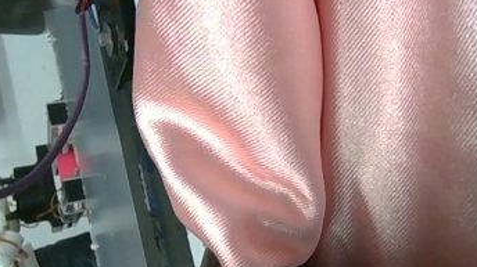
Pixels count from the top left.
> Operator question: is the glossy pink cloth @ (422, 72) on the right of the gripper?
yep
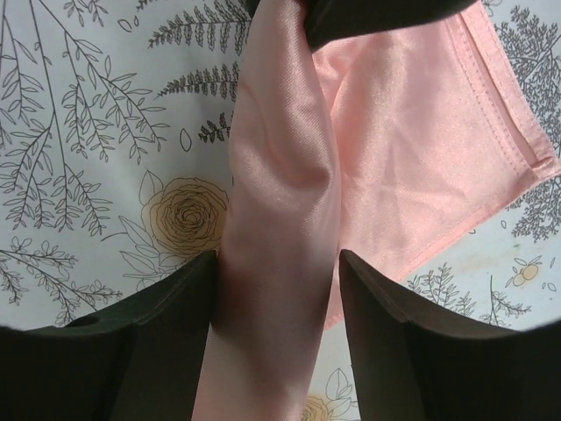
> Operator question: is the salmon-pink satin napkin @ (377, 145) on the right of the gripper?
yep
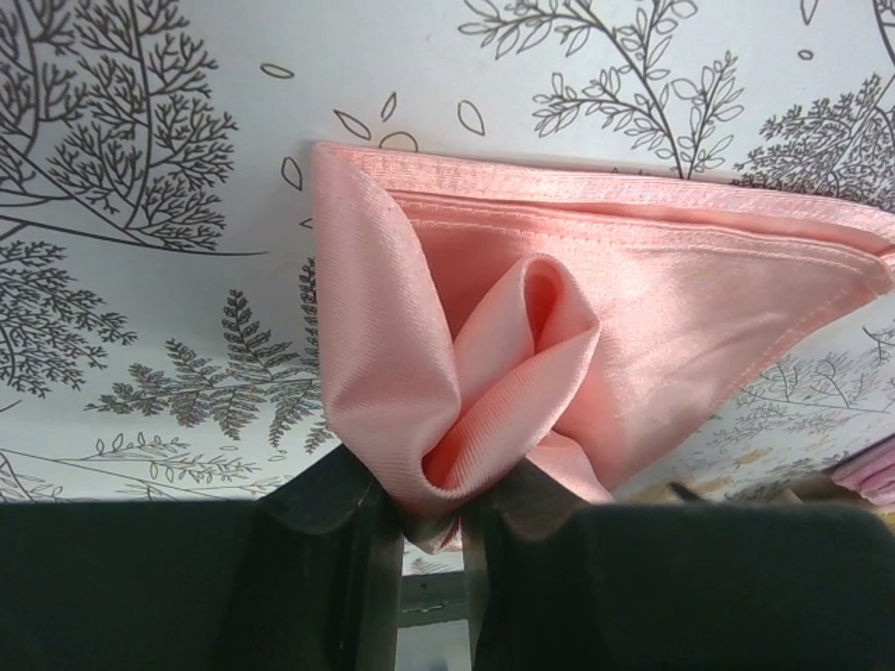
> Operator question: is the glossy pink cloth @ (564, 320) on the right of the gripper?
yep
